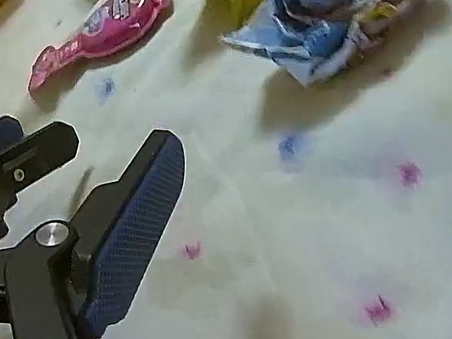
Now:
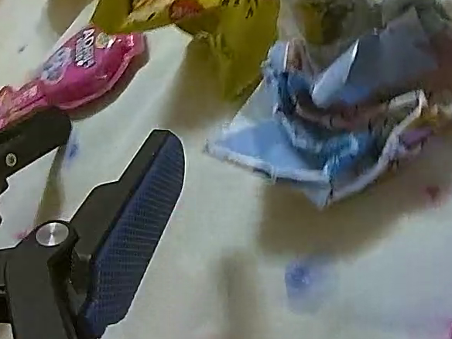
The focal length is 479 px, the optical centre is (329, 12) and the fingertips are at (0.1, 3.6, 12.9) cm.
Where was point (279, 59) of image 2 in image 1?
out of view
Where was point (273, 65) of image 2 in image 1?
out of view
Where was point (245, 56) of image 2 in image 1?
out of view
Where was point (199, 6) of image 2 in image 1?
out of view
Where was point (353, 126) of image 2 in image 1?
[326, 17]
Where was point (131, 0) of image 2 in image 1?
out of view
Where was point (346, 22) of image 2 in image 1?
out of view
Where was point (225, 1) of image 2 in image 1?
out of view
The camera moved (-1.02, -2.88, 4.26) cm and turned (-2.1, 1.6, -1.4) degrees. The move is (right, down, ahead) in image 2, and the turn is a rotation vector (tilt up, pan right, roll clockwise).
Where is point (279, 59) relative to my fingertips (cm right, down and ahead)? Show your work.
Match in image 1: out of view, so can't triangulate
Depth ≈ 11.3 cm
Right of the camera = (x - centre x) × depth / focal length = (279 - 329) × 11.3 / 479 = -1.2 cm
Down from the camera = (y - centre y) × depth / focal length = (59 - 12) × 11.3 / 479 = 1.1 cm
Offset = (right, down, depth) - fingertips = (-1.2, 1.1, 11.3) - (0.1, 3.6, 12.9) = (-1.3, -2.5, -1.6) cm
Between the fingers? no
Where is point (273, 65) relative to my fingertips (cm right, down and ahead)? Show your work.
Match in image 1: out of view, so can't triangulate
Depth ≈ 11.5 cm
Right of the camera = (x - centre x) × depth / focal length = (273 - 329) × 11.5 / 479 = -1.3 cm
Down from the camera = (y - centre y) × depth / focal length = (65 - 12) × 11.5 / 479 = 1.3 cm
Offset = (right, down, depth) - fingertips = (-1.3, 1.3, 11.5) - (0.1, 3.6, 12.9) = (-1.4, -2.3, -1.4) cm
Between the fingers? no
